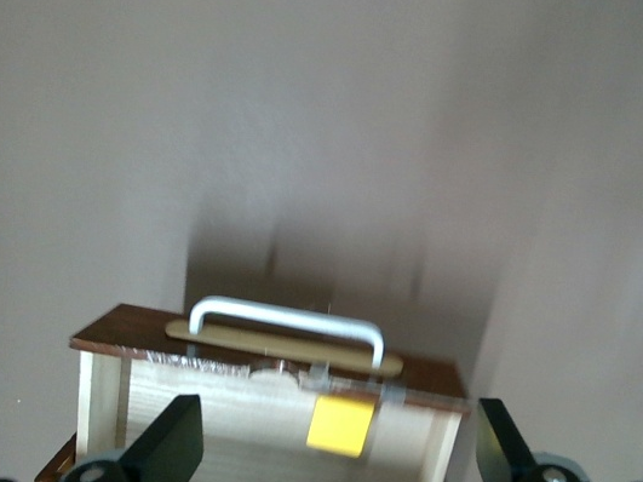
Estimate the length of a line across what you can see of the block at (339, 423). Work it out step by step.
True span: about 5.2 cm
Edges: (311, 417), (367, 430)
Span in the image = sqrt((367 - 311)^2 + (430 - 417)^2) = 57 px
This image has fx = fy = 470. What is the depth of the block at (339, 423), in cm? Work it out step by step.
Distance = focal length * true span / span in the image = 470 * 5.2 / 57 = 42.9 cm
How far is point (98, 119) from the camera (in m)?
0.50
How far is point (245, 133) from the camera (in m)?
0.50
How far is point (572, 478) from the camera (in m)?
0.10
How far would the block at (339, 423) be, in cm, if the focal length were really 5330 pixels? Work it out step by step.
Distance = focal length * true span / span in the image = 5330 * 5.2 / 57 = 486.2 cm
